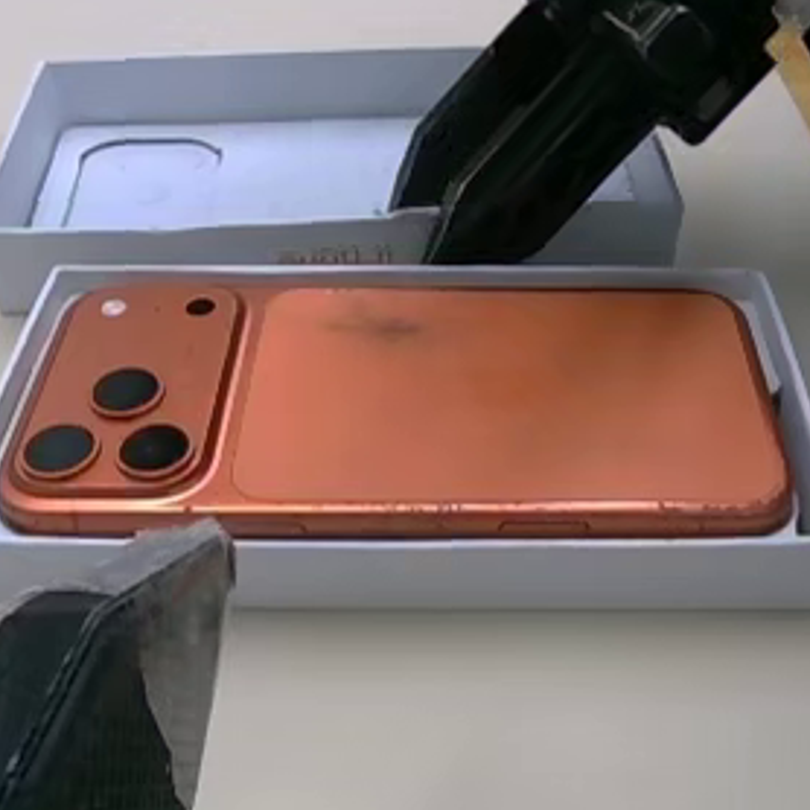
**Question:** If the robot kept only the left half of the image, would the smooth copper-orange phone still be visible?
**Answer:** Yes

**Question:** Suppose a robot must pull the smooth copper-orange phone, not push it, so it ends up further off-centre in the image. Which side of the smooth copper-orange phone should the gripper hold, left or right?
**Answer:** Left

